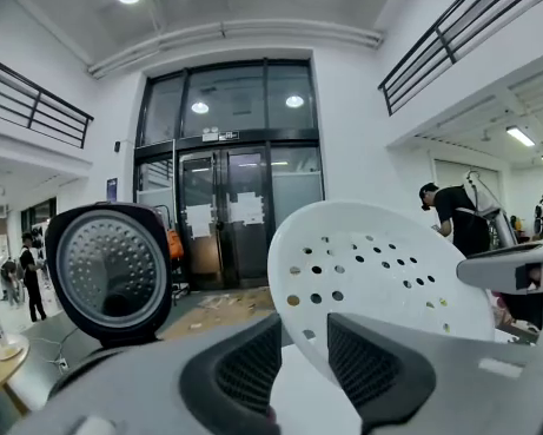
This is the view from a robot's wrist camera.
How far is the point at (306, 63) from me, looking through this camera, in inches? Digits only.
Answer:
118.3
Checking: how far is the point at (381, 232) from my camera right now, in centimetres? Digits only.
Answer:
17.2
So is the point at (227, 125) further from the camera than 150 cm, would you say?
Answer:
Yes.
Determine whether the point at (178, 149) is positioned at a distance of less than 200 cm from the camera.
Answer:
No.
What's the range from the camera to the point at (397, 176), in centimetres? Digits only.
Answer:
262.9
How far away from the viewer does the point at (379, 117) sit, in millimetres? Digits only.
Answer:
2641
